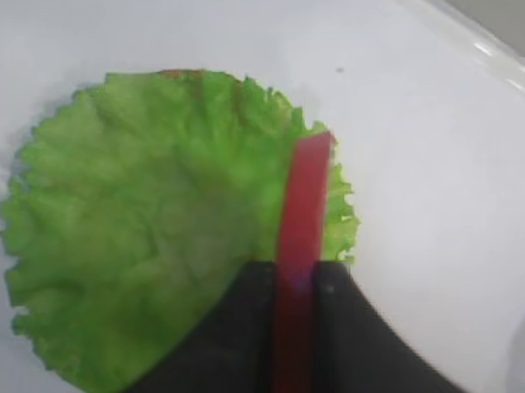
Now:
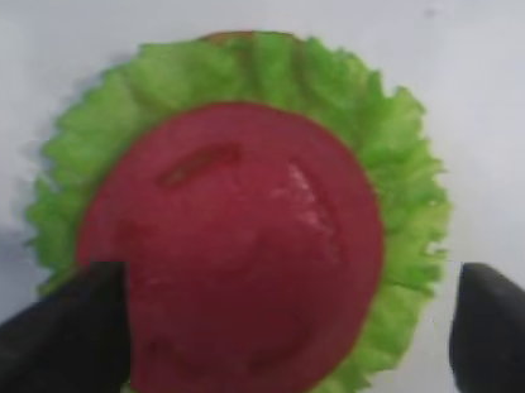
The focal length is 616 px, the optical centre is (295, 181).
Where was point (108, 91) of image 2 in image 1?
[77, 109]
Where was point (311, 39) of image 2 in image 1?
[247, 79]
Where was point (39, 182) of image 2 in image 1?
[12, 181]
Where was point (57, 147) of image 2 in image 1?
[31, 151]
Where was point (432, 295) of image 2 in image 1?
hidden
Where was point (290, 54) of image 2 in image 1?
[231, 90]
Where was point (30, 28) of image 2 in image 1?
[10, 55]
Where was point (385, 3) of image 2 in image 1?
[309, 56]
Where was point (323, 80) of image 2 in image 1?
[257, 111]
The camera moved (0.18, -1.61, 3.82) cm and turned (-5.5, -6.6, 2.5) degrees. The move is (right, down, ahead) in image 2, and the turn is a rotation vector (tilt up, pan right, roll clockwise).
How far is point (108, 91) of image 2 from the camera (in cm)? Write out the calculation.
Match in image 1: (77, 109)
Lens distortion: small
Corrected for the turn = (77, 109) rotated by (5.5, 6.6, -2.5) degrees = (147, 60)
Shift in x = 147 − 108 = 39 px
Pixels from centre = 147 − 295 = -148 px
Depth = (focal length × move right − pixels from centre × move ahead) / shift = (616 × 0.18 − (-148) × 3.82) / 39 = (110.88 − (-565.36)) / 39 = 676.24 / 39 = 17.3 cm
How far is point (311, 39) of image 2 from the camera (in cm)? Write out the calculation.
Match in image 1: (247, 79)
Lens distortion: small
Corrected for the turn = (247, 79) rotated by (5.5, 6.6, -2.5) degrees = (312, 18)
Shift in y = 18 − 39 = -21 px
Pixels from centre = 18 − 181 = -163 px
Depth = (focal length × move down − pixels from centre × move ahead) / shift = (616 × (-1.61) − (-163) × 3.82) / (-21) = (-991.76 − (-622.66)) / (-21) = -369.1 / (-21) = 17.6 cm
